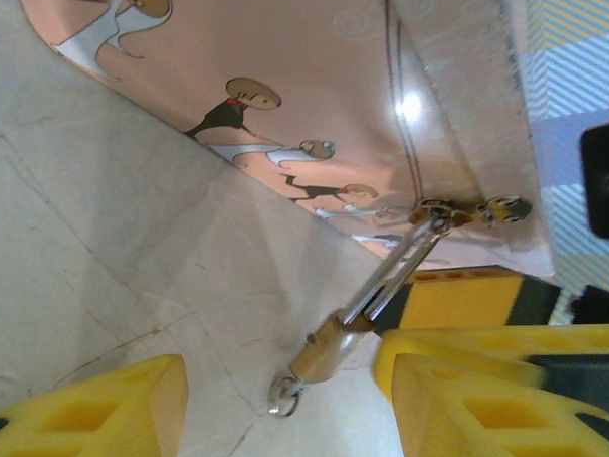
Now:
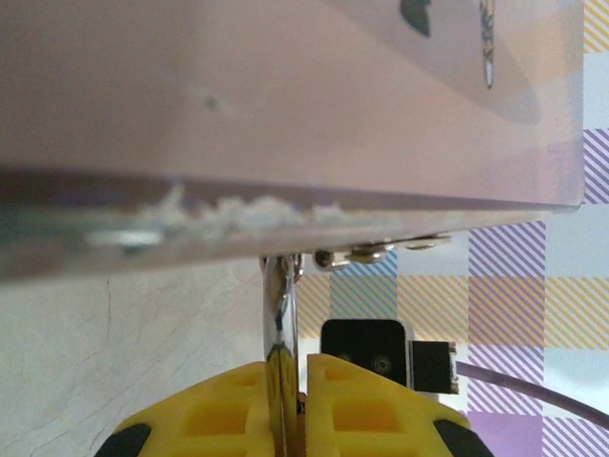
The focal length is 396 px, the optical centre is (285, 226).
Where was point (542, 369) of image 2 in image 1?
out of view
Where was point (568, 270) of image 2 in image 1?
out of view
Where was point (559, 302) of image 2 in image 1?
out of view
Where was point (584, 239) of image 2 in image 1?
out of view
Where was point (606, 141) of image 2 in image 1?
out of view
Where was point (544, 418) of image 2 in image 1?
out of view
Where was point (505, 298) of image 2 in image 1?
out of view
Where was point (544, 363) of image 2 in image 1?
out of view
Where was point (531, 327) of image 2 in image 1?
out of view
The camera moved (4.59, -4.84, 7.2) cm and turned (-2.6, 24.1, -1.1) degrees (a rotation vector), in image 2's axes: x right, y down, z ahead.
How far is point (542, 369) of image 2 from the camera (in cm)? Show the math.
In image 1: out of view, so can't triangulate
Depth by eye ≈ 48.4 cm
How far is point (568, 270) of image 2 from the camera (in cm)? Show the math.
In image 1: out of view, so can't triangulate
Depth by eye ≈ 47.2 cm
